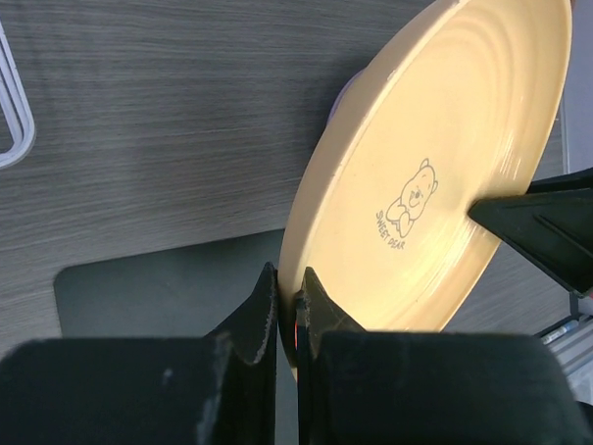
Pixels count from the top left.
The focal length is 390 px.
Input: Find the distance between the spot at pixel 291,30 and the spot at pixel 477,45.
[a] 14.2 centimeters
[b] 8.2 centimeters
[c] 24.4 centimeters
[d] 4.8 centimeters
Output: [c]
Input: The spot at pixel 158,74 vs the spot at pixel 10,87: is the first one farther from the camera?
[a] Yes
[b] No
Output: [a]
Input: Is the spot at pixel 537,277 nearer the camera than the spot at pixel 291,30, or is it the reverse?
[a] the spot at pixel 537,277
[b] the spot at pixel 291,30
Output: [b]
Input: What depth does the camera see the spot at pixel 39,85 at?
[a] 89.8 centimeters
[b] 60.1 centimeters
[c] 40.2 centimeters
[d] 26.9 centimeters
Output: [d]
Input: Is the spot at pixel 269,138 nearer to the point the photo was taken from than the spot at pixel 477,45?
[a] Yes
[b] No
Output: [b]
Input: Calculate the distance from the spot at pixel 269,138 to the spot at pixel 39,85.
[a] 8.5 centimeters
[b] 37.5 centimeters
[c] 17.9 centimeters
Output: [c]
